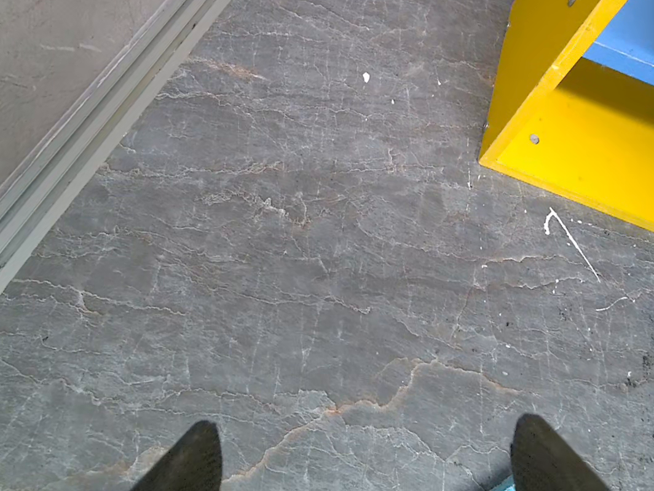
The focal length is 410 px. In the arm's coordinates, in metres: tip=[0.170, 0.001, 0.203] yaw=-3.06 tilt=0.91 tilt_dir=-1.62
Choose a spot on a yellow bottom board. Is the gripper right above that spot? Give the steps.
Yellow bottom board: at (637, 152)
Where the gripper would land: (316, 431)
Error right in the image ≈ 0.292 m
Error up in the image ≈ 0.216 m
Image right, in the arm's axes = (cos(yaw), sin(yaw)) = (cos(-3.06), sin(-3.06)) = (-0.997, -0.082)
Image up, in the arm's axes = (-sin(yaw), cos(yaw)) = (0.082, -0.997)
Move = error right * image right + error up * image up = 0.292 * (-0.997, -0.082) + 0.216 * (0.082, -0.997) = (-0.273, -0.239) m
Target = tip + move = (0.170, 0.001) + (-0.273, -0.239) = (-0.103, -0.238) m
Length of the move = sqrt((-0.273)^2 + (-0.239)^2) = 0.363 m
Lined up (within 0.02 m)? 0.363 >= 0.02, so no
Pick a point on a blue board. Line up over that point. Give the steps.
Blue board: at (637, 45)
Where the gripper would land: (316, 431)
Error right in the image ≈ 0.172 m
Error up in the image ≈ 0.191 m
Image right, in the arm's axes = (cos(yaw), sin(yaw)) = (cos(-3.06), sin(-3.06)) = (-0.997, -0.082)
Image up, in the arm's axes = (-sin(yaw), cos(yaw)) = (0.082, -0.997)
Move = error right * image right + error up * image up = 0.172 * (-0.997, -0.082) + 0.191 * (0.082, -0.997) = (-0.156, -0.205) m
Target = tip + move = (0.170, 0.001) + (-0.156, -0.205) = (0.014, -0.204) m
Length of the move = sqrt((-0.156)^2 + (-0.205)^2) = 0.258 m
Lined up already (within 0.02 m)? 0.258 >= 0.02, so no
